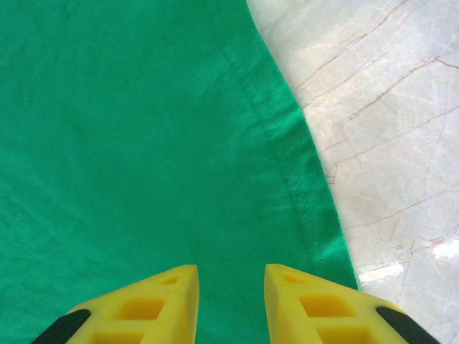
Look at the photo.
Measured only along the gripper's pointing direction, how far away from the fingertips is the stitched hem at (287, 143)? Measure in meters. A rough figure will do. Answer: 0.07m
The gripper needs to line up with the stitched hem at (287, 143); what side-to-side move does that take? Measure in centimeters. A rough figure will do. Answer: 3cm to the right
